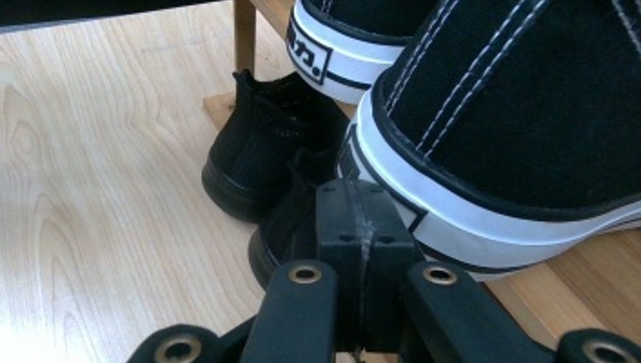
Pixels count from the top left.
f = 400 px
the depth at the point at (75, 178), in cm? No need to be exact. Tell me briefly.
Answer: Depth: 35 centimetres.
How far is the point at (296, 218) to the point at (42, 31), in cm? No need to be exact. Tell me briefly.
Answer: It comes to 43 centimetres.
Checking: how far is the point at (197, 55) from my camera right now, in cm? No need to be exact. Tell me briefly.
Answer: That's 48 centimetres.
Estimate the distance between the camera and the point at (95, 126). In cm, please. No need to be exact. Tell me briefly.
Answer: Depth: 39 centimetres.
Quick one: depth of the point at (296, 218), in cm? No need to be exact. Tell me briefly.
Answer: It's 25 centimetres away.
